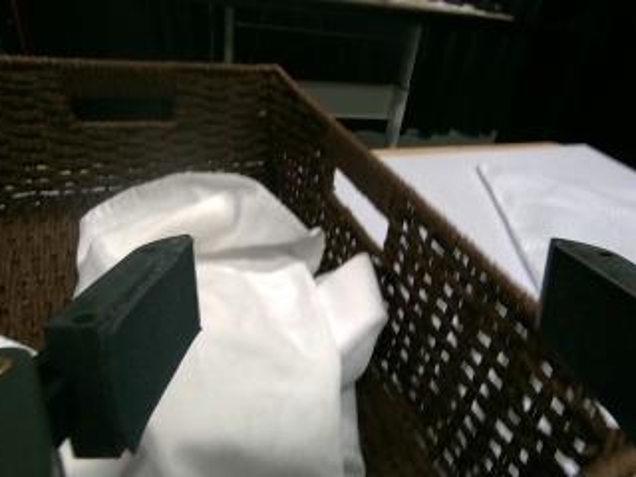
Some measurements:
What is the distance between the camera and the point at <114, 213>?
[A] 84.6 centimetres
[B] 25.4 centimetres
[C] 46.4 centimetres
[B]
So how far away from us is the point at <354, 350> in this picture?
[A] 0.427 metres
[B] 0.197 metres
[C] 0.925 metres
[B]
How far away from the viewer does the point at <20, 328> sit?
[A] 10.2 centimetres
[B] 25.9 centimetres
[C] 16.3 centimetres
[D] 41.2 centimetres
[B]
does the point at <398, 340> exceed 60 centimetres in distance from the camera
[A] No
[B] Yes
[A]
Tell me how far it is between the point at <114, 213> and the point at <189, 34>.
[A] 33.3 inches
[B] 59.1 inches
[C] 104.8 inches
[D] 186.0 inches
[B]
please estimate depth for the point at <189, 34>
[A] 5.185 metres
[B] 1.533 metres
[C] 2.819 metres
[B]
